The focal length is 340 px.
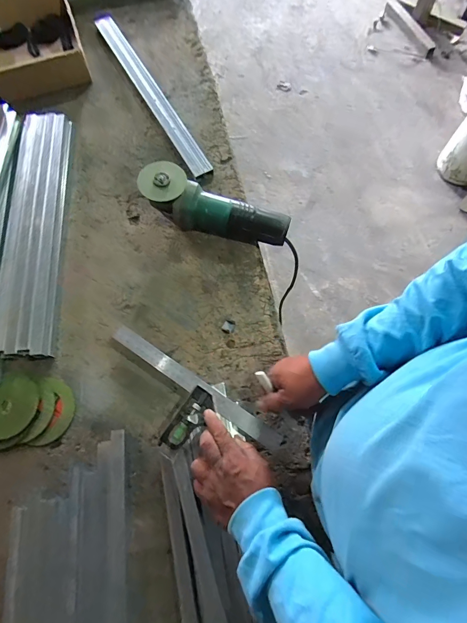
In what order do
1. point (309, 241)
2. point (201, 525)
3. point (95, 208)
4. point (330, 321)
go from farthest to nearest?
1. point (309, 241)
2. point (330, 321)
3. point (95, 208)
4. point (201, 525)

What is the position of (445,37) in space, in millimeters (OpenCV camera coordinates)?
(1137, -1465, 1811)

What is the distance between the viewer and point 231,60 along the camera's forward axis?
1824mm

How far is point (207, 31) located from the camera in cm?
189.6

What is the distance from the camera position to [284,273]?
139.0cm

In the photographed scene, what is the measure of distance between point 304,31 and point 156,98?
1.650 m

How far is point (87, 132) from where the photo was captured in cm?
73.6

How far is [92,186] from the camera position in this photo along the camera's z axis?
693mm

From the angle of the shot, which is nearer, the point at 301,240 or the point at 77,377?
the point at 77,377

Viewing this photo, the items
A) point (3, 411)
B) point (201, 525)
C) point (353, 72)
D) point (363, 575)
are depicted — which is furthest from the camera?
point (353, 72)

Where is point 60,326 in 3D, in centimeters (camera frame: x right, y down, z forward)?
(-30.3, 2.7, 59.3)

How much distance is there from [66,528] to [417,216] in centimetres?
161.0

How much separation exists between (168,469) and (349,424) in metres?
0.277

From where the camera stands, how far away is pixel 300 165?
157.0 cm

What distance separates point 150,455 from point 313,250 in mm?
1125

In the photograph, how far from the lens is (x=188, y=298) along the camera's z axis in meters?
0.607

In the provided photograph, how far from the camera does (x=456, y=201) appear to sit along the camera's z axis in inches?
59.41

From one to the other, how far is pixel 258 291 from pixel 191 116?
17.37 inches

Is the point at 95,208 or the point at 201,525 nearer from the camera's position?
the point at 201,525

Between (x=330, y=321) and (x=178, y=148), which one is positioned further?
(x=330, y=321)

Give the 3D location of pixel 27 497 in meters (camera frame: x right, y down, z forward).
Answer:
(-0.304, 0.275, 0.501)

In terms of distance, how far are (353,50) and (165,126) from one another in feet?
5.509

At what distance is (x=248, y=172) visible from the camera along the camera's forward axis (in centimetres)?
155.2
